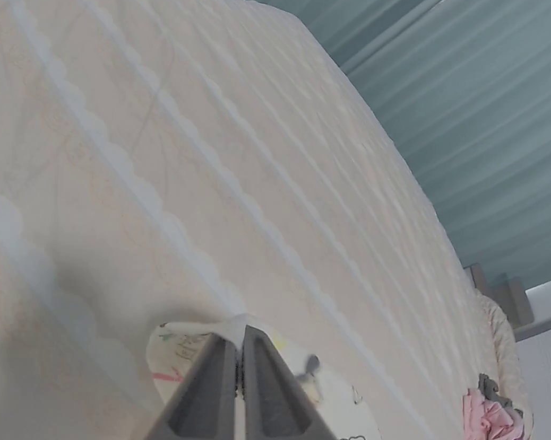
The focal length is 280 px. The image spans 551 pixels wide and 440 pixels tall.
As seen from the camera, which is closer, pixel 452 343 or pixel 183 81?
pixel 183 81

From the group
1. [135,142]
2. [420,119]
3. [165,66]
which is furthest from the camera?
[420,119]

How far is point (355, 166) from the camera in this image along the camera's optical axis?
478mm

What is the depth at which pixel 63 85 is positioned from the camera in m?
0.137

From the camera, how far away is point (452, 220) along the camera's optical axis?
1.382 meters

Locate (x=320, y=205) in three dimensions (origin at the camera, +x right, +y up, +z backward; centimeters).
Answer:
(5.2, 1.6, -31.6)

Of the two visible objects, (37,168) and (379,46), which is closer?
(37,168)

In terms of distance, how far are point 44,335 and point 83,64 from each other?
0.185m

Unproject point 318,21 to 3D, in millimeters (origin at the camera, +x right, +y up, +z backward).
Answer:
(218, 886, -1054)

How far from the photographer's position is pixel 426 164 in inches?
49.86

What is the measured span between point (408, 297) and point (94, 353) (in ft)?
1.415

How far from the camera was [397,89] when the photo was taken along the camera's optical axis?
3.648 feet

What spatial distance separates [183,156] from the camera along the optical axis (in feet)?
0.642

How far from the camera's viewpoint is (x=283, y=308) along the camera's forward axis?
21.0cm

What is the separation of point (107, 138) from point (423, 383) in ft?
1.581

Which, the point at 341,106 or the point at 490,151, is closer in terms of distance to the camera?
the point at 341,106

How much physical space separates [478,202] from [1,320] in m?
1.679

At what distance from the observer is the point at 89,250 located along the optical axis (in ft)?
0.400

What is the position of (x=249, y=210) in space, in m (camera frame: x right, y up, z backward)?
(-0.021, 0.008, -0.226)

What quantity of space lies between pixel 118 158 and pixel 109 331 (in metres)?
0.104

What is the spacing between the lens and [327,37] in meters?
1.084

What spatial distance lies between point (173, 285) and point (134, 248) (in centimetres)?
3.1

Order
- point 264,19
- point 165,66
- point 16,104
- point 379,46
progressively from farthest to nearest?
point 379,46 > point 264,19 > point 165,66 > point 16,104
